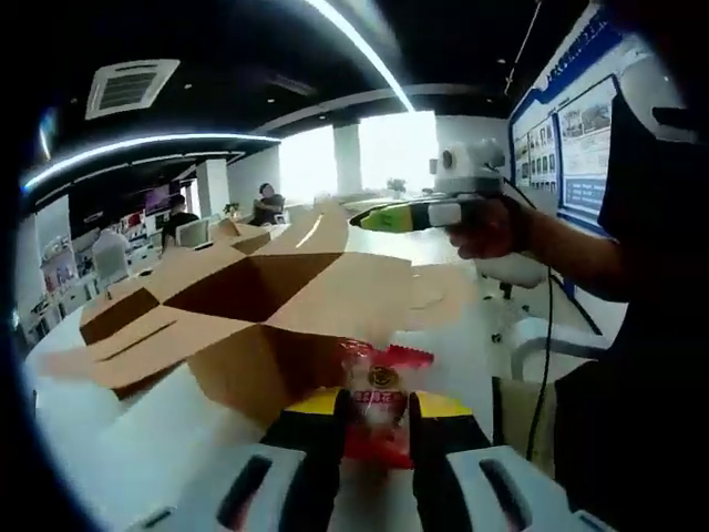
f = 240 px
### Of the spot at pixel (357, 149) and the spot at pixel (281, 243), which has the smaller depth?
the spot at pixel (281, 243)

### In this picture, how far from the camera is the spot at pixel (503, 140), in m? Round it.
3.3 m

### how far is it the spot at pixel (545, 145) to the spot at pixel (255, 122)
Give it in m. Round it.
4.7 m

